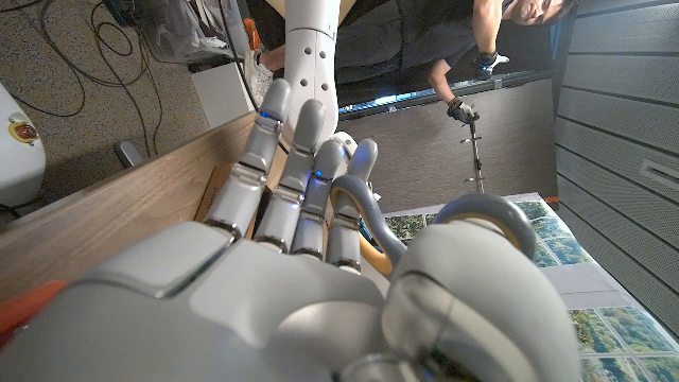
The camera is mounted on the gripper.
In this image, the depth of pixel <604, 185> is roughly 1496 millimeters.
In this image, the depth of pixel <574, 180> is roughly 1713 millimeters.
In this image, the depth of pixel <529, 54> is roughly 1654 millimeters.
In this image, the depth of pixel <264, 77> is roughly 1535 millimeters.
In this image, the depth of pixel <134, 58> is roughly 1085 millimeters.
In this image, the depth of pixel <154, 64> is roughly 1178 millimeters.
